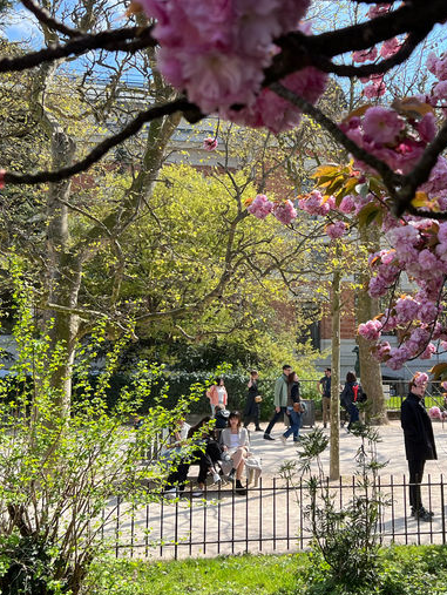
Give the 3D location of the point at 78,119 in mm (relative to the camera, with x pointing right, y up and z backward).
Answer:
(-1610, 1982, -8194)

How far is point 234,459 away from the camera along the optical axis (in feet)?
33.1

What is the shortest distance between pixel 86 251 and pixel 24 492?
12.5 feet

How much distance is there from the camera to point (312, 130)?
9977mm

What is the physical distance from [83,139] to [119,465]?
663cm

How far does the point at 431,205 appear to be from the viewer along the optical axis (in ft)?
7.68

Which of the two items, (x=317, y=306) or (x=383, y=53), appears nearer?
(x=383, y=53)

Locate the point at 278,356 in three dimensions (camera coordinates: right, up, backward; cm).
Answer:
(145, -152, -1936)

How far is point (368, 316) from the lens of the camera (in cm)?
1772

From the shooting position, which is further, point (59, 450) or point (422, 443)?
point (422, 443)

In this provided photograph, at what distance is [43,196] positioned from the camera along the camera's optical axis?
11.6 m

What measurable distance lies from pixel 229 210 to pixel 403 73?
5866 mm

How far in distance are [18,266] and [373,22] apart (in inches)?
172

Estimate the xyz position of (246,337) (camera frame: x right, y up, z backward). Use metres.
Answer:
(0.60, -1.00, -18.77)

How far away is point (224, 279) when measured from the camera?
316 inches

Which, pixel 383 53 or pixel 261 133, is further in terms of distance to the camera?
pixel 261 133

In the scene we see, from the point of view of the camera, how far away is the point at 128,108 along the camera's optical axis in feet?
29.4

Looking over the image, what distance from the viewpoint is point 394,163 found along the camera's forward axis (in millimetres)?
1732

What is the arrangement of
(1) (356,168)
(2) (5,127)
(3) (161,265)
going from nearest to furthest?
(1) (356,168), (2) (5,127), (3) (161,265)

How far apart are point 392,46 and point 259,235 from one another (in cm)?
1119

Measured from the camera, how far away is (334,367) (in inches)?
441

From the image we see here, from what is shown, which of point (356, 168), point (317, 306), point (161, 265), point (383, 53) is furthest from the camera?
point (317, 306)

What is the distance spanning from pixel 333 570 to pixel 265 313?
10.8 metres
